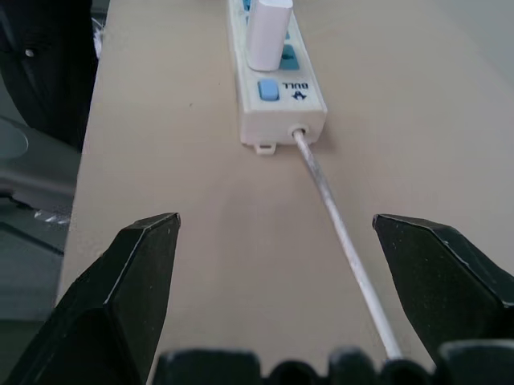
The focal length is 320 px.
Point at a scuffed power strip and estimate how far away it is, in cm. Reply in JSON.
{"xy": [281, 102], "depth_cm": 20.7}
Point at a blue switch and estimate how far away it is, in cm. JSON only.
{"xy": [268, 87], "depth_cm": 20.9}
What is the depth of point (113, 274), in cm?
6.2
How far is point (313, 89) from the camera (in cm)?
21.8
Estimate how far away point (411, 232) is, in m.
0.083
